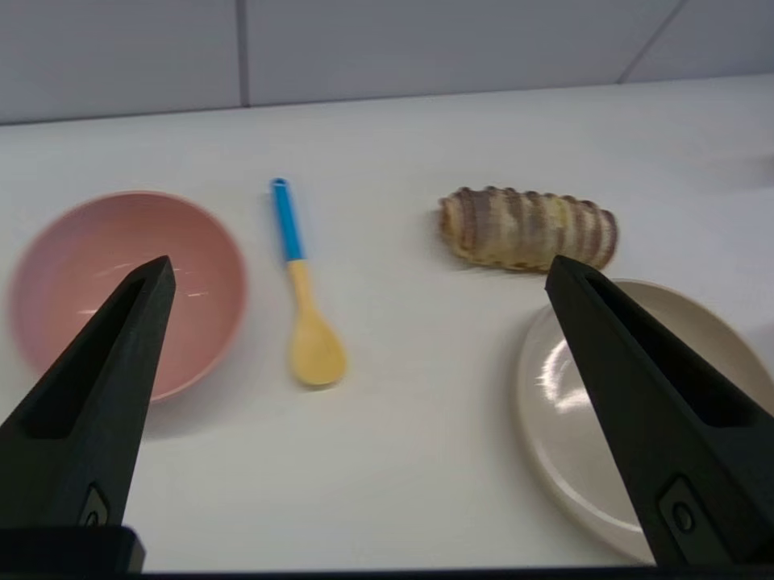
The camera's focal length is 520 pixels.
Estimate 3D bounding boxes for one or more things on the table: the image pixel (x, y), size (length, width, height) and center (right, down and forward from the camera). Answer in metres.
brown striped corn cob: [509, 228], [0.146, 0.060, 0.044], [0.118, -0.047, 0.465] m

